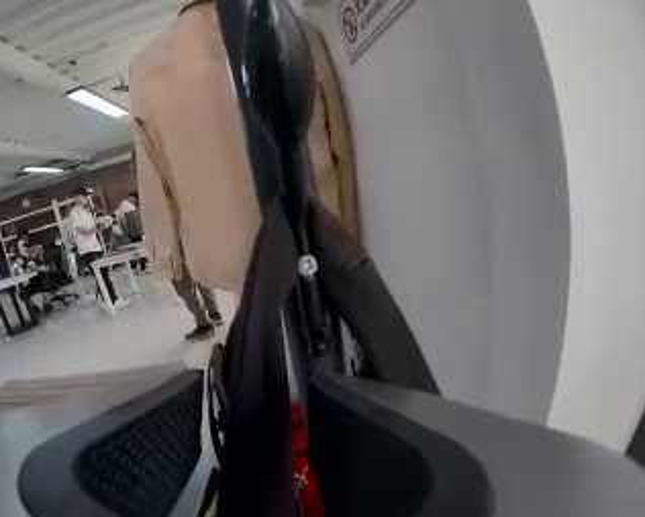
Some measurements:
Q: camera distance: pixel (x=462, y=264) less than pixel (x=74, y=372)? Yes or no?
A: Yes.
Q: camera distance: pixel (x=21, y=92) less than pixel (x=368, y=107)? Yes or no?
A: No.
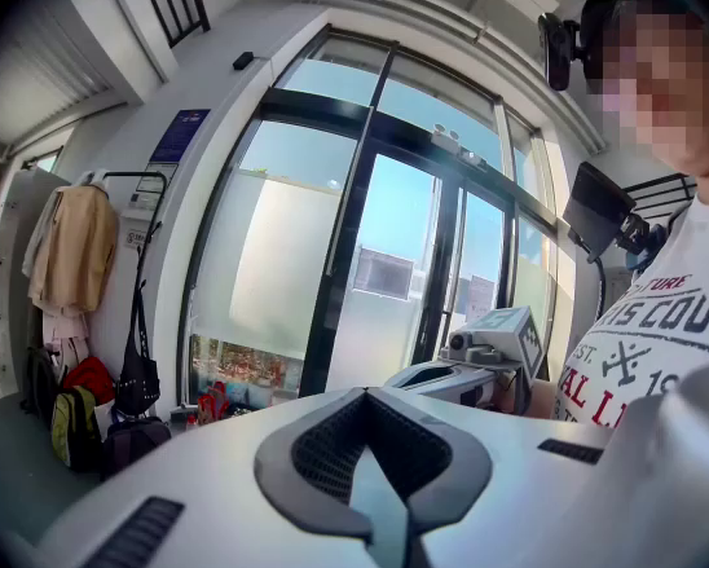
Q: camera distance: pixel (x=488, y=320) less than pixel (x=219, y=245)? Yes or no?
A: Yes.
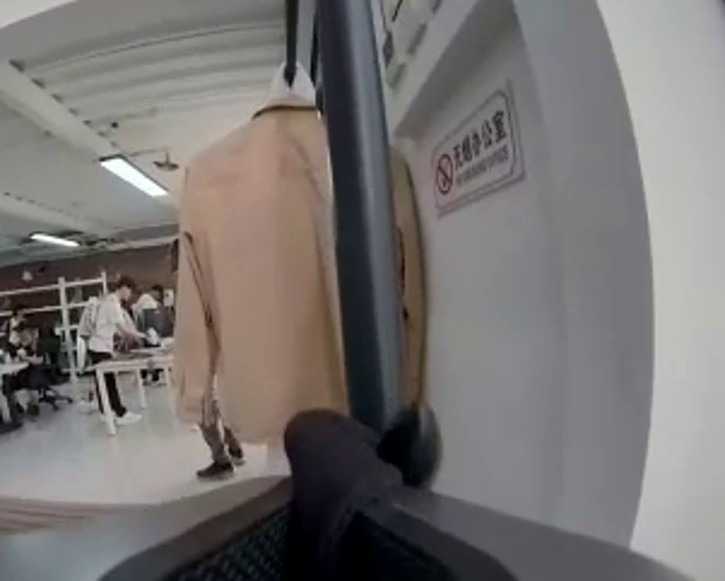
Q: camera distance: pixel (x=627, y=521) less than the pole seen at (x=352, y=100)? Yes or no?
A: No.
